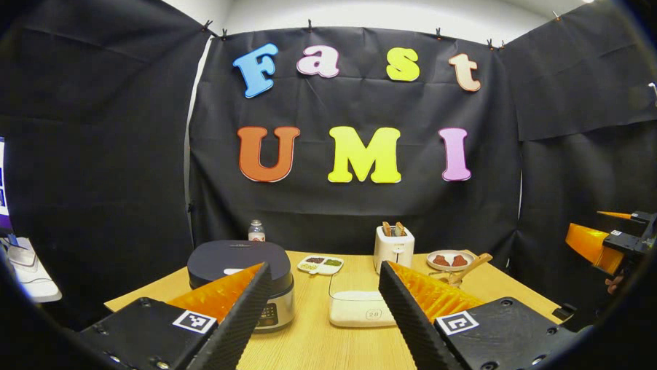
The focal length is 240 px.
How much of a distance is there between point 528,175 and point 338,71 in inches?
43.90

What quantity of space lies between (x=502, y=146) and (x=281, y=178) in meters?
1.084

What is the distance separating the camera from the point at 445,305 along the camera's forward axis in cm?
8.8

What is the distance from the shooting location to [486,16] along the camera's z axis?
0.929 metres

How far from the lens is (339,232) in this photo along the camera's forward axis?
3.451ft

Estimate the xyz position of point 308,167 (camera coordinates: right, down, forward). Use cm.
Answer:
(-9.2, -9.2, 105.7)

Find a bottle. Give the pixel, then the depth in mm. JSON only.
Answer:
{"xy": [256, 231], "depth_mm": 843}

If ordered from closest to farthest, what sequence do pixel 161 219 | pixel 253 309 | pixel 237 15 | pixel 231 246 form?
pixel 253 309, pixel 231 246, pixel 161 219, pixel 237 15

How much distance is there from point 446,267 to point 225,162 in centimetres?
107.7

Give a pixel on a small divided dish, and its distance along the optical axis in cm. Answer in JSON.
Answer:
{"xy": [320, 264], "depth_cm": 82.9}

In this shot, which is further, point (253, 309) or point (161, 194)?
point (161, 194)

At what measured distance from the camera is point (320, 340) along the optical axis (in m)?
0.388

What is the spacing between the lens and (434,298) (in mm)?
96

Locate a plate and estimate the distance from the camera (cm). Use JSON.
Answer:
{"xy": [449, 260], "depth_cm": 75.9}

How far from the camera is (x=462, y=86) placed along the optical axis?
0.953 meters

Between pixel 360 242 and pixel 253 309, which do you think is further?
pixel 360 242

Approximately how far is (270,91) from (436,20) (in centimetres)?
126.4

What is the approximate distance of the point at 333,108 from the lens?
1.056 metres

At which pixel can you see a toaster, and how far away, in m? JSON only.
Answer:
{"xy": [394, 248], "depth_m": 0.684}

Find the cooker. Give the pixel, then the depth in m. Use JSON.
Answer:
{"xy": [231, 256], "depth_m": 0.455}

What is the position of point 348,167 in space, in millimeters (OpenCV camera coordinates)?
(92, -92, 1060)

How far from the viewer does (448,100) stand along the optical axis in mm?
981

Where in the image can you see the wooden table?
(307, 355)
